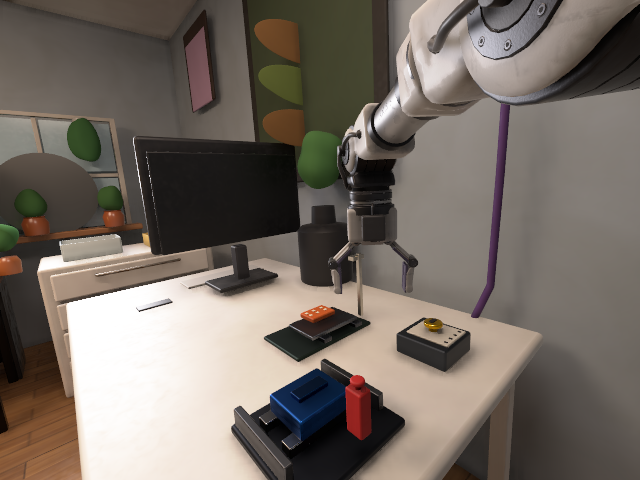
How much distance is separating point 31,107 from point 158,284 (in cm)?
213.8

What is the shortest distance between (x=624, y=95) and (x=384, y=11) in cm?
80.3

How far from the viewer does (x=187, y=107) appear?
2.92 metres

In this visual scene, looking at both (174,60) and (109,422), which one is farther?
(174,60)

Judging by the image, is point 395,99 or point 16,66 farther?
point 16,66

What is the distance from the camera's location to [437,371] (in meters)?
0.73

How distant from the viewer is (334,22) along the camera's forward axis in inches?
51.25

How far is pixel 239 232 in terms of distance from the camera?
1.40 metres

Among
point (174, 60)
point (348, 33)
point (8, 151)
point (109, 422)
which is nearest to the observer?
point (109, 422)

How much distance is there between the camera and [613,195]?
2.588 feet

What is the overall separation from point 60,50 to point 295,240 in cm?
260.6

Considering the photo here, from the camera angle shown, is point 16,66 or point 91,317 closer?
point 91,317

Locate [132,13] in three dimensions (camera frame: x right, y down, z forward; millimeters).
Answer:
(-1568, -1894, 2522)

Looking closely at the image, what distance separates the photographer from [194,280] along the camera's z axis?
1.56 metres

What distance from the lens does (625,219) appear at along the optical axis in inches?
30.68

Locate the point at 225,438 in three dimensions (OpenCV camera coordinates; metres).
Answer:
(-0.178, 0.374, 0.568)

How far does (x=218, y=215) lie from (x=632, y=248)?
53.96 inches

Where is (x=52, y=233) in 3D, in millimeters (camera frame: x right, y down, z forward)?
(-2101, -51, 2369)

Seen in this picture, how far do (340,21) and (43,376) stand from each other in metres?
2.88

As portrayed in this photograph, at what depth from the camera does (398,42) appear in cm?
117.2

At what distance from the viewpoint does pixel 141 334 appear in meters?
1.01

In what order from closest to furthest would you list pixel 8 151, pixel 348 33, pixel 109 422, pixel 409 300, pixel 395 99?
pixel 395 99 < pixel 109 422 < pixel 409 300 < pixel 348 33 < pixel 8 151

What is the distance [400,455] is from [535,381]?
76.4 centimetres
